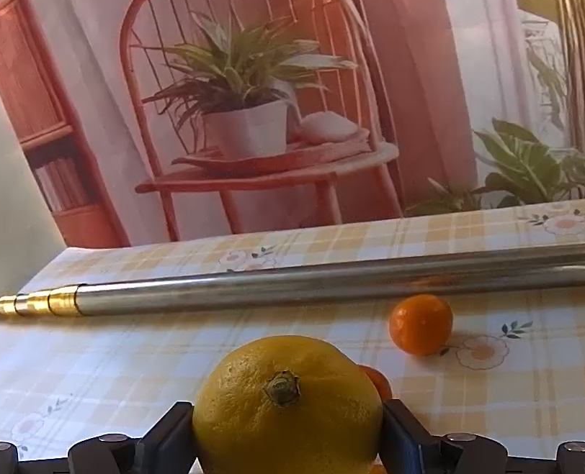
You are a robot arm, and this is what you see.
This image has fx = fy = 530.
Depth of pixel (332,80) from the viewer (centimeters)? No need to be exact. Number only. 74
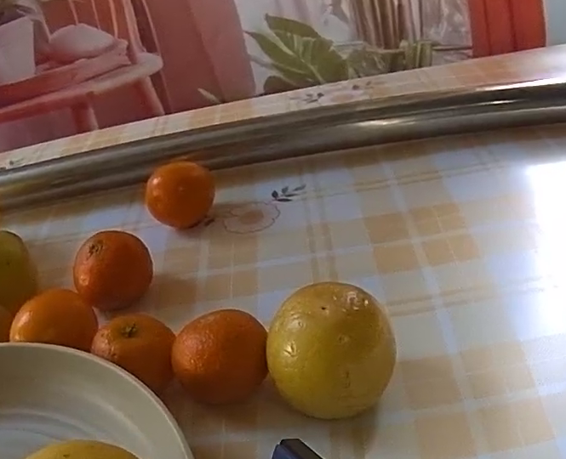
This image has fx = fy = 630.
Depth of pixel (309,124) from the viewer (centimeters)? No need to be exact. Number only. 38
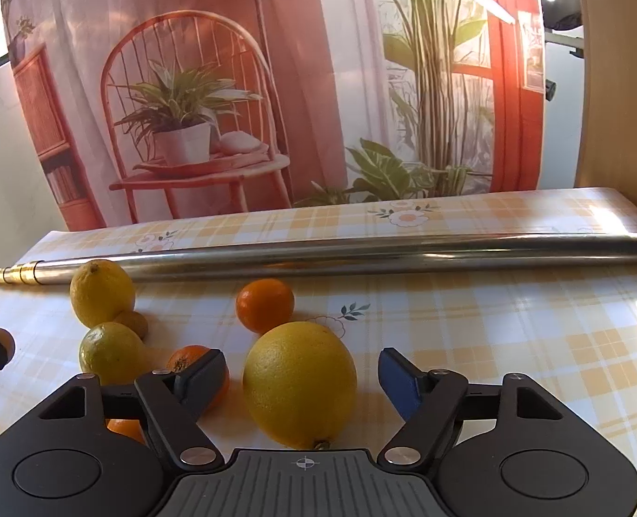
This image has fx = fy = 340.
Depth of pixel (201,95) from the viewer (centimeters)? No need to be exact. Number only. 60
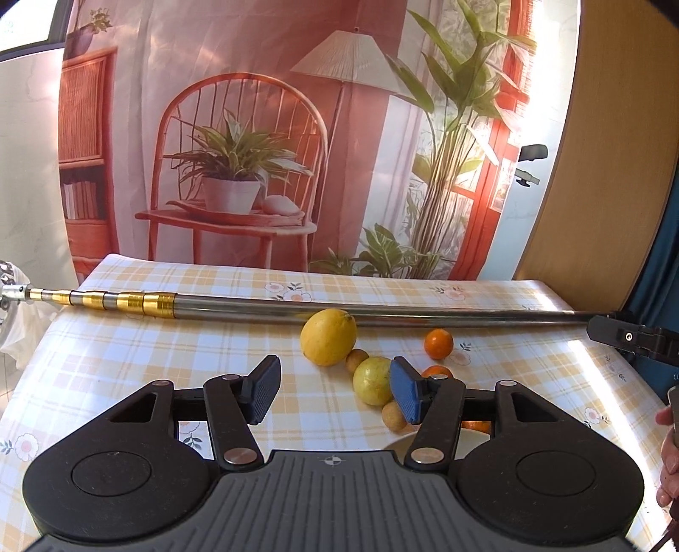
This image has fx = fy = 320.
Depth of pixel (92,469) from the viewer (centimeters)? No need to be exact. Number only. 4
